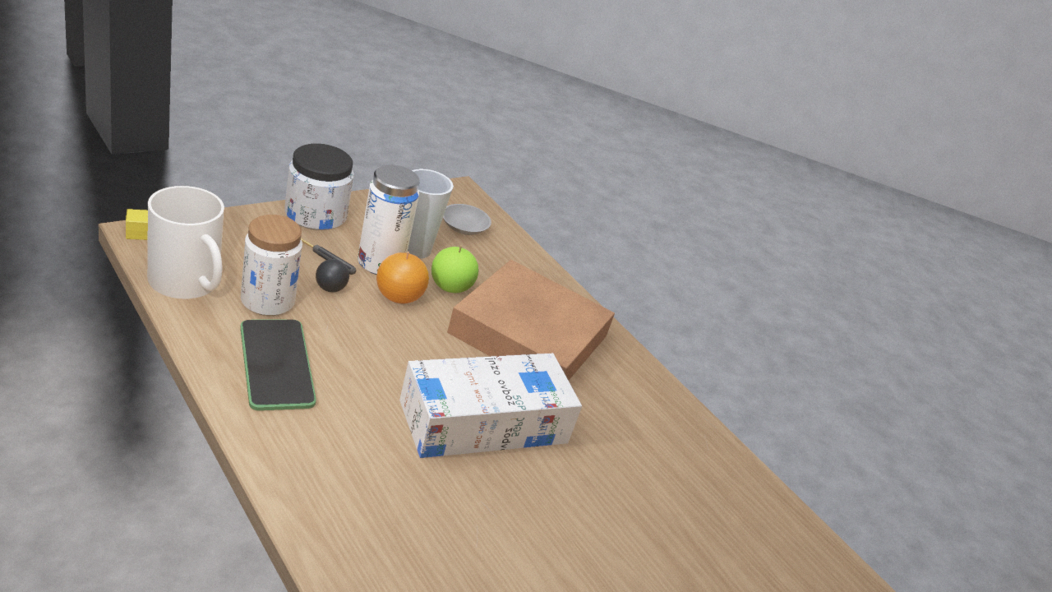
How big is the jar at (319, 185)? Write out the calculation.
Physical size ≈ 12.0 cm
Opposite edges: (313, 228), (325, 144)
Size in the image = √((325 - 313)² + (228 - 144)²) = 85 px
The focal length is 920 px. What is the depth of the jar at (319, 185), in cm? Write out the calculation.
Depth = focal length · physical size / size in the image = 920 · 12.0 / 85 = 129.9 cm
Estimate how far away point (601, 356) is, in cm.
122.8
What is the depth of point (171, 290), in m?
1.11
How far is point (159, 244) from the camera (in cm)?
107.4
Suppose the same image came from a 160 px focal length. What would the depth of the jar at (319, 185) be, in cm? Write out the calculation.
Depth = focal length · physical size / size in the image = 160 · 12.0 / 85 = 22.6 cm
